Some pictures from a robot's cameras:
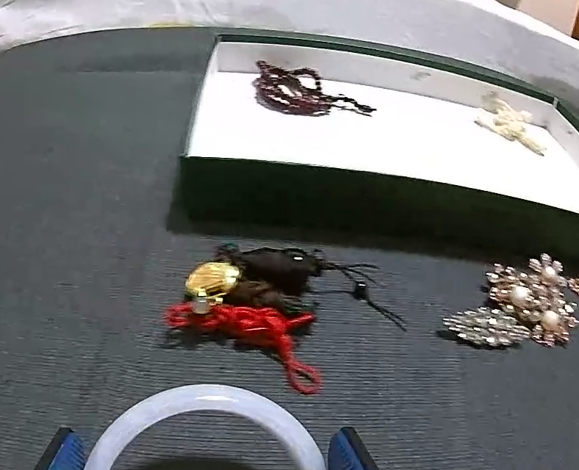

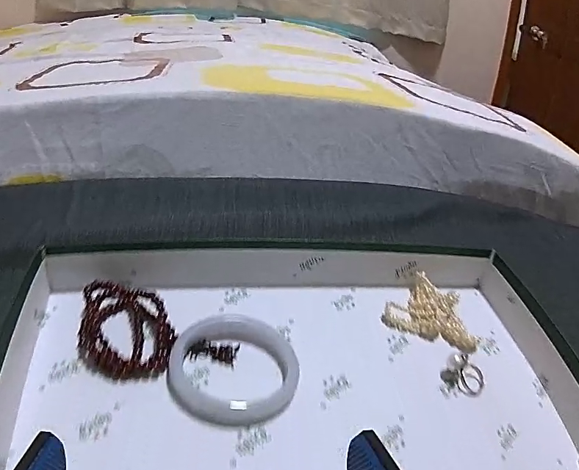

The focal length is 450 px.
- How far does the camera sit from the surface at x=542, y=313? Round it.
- approximately 28cm
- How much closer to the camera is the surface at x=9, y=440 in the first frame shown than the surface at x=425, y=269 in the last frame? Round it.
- 21cm
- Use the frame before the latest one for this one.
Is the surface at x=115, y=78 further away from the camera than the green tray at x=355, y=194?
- yes
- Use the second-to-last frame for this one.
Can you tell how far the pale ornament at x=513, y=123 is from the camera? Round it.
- approximately 36cm
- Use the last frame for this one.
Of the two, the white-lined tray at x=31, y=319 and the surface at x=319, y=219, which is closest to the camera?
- the white-lined tray at x=31, y=319
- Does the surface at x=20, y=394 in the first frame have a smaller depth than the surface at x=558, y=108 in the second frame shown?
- yes
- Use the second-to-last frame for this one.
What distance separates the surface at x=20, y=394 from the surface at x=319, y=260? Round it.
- approximately 14cm
